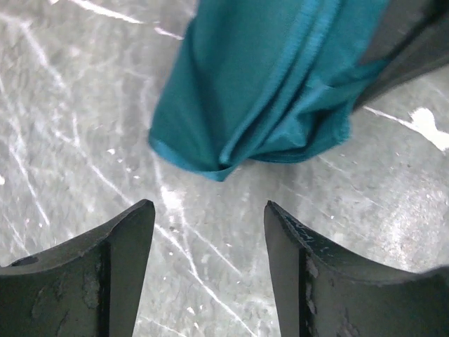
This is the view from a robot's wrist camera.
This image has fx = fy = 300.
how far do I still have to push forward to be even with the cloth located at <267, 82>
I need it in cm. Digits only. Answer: 8.3
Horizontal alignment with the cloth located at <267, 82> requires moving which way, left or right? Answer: right
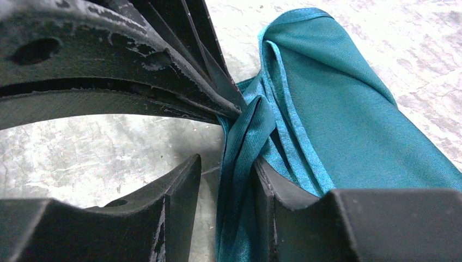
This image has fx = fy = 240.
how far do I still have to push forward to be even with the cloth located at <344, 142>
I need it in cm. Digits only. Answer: 1.2
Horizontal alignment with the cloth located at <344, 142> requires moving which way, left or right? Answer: right
